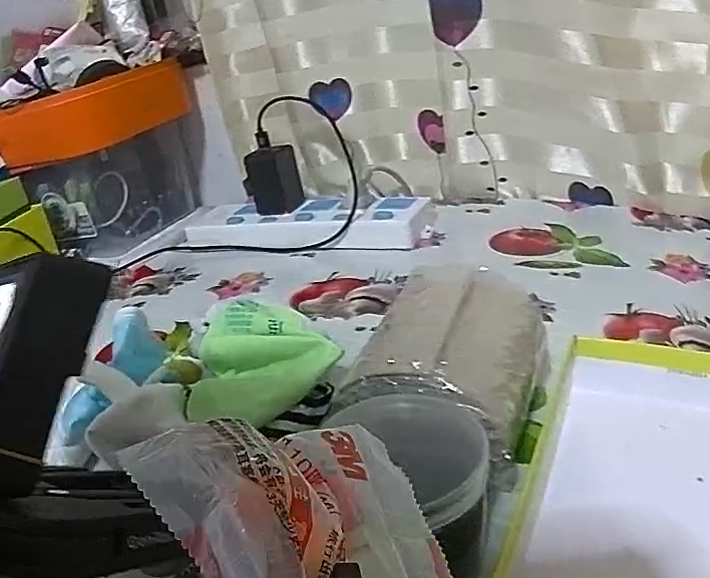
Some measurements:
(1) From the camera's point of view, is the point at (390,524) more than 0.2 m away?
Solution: Nope.
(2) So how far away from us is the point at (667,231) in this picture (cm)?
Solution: That's 53.8 cm.
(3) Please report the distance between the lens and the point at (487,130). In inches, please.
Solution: Its depth is about 24.0 in.
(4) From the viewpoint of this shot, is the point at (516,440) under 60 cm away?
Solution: Yep.
